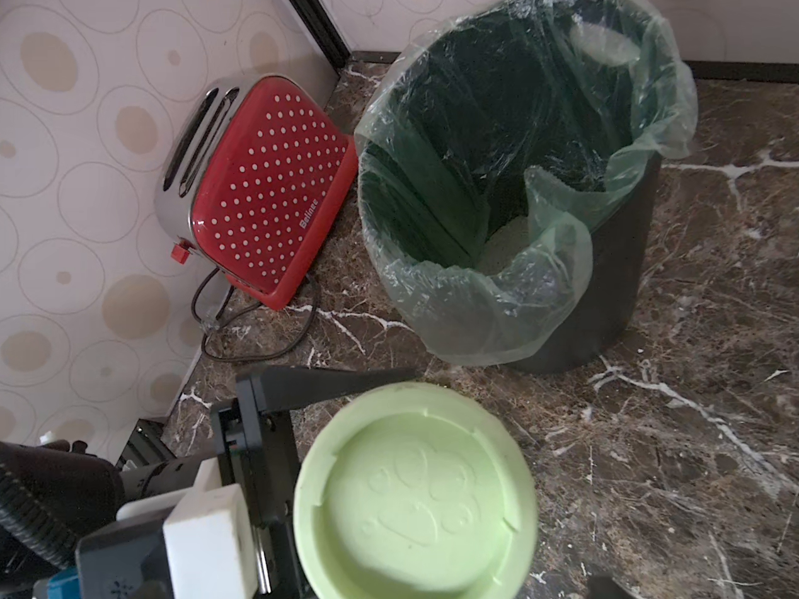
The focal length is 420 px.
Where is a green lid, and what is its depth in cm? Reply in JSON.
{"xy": [413, 492], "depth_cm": 13.8}
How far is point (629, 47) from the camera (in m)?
0.26
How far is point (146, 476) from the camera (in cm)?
23.7
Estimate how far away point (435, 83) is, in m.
0.33
